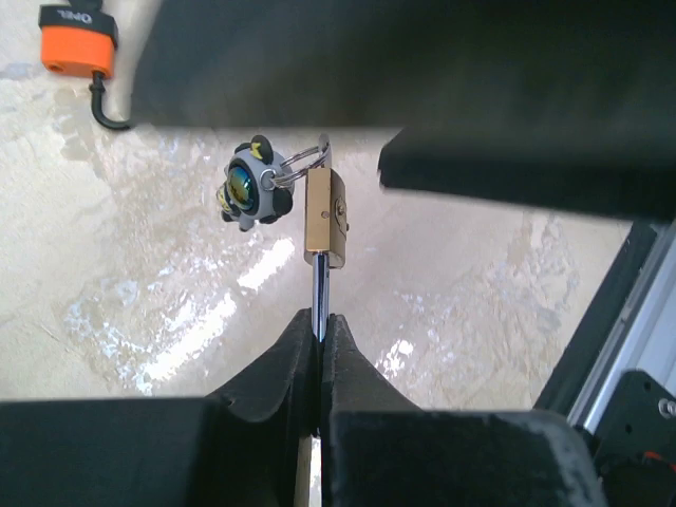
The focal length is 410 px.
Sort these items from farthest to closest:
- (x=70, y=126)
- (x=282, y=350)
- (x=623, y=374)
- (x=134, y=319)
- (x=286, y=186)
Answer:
(x=623, y=374) > (x=70, y=126) > (x=134, y=319) > (x=286, y=186) > (x=282, y=350)

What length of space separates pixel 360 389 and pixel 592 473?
55 millimetres

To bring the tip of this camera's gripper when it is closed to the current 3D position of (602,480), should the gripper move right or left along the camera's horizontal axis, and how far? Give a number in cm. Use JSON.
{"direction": "right", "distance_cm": 2.7}

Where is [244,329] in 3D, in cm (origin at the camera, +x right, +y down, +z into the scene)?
(-6.8, 4.9, 27.8)

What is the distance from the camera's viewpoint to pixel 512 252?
0.34 m

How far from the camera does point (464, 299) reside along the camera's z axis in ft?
1.06

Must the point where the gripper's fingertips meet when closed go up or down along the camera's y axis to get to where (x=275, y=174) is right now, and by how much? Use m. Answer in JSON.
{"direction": "up", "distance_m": 0.053}

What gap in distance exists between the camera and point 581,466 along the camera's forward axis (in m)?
0.03

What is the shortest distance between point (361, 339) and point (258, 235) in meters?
0.11

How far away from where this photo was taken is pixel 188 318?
0.27 metres

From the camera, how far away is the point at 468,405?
30.1 centimetres

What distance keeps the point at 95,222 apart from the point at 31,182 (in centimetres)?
4.9

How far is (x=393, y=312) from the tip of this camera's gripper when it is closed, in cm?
16.5

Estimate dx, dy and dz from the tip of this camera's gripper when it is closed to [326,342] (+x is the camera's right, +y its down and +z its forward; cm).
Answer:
(0.3, -0.1, -3.4)

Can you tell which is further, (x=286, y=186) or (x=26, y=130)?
(x=26, y=130)

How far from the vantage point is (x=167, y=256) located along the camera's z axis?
10.93 inches

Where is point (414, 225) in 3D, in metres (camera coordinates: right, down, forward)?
(0.056, -0.025, 0.329)

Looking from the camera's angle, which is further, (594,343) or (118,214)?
(594,343)

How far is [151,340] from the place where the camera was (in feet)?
0.86

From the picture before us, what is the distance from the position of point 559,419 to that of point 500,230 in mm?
337

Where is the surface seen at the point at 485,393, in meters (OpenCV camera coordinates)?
(0.105, 0.102, 0.306)

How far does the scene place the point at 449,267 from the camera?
1.074 feet

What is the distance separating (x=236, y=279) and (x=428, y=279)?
144 mm

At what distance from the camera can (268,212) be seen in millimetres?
148

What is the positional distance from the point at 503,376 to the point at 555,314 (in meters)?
0.07

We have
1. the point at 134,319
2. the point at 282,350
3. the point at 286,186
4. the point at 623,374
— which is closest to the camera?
the point at 282,350

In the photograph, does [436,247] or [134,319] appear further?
[436,247]
